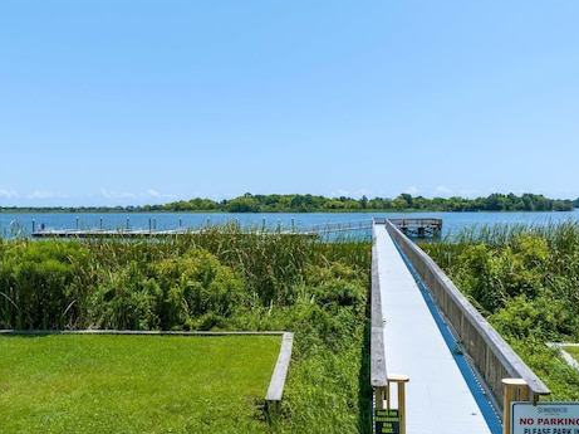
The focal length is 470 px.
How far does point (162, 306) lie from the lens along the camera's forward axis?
27.9ft

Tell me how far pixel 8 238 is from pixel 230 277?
5256 millimetres

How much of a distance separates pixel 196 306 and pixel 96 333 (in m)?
1.80

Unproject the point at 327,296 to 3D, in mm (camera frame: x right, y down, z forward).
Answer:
(778, 1661, 9856)

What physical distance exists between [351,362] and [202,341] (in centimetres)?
238

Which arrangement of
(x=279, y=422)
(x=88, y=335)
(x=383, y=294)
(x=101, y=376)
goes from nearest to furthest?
(x=279, y=422), (x=101, y=376), (x=88, y=335), (x=383, y=294)

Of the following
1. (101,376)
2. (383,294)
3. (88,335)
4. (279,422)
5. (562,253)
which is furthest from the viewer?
(562,253)

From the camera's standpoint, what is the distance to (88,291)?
876 cm

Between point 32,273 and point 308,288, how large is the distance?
18.1 feet

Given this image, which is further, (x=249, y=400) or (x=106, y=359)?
(x=106, y=359)

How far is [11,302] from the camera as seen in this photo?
837 cm

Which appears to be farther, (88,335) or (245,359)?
(88,335)

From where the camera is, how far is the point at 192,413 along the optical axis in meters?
4.77

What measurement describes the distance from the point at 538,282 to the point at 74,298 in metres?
9.69

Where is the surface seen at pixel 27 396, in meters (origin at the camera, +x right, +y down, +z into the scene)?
(-2.94, 2.01, 5.15)

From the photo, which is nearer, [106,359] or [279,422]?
[279,422]

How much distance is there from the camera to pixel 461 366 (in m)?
5.49

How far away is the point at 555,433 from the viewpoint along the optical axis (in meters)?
3.39

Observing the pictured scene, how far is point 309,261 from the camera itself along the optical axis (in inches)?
468

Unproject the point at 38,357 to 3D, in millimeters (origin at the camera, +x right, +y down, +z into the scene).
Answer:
(-3577, 2006, 6546)

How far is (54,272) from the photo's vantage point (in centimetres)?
822

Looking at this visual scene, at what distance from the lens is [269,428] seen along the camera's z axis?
14.9 feet

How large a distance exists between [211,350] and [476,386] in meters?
3.69
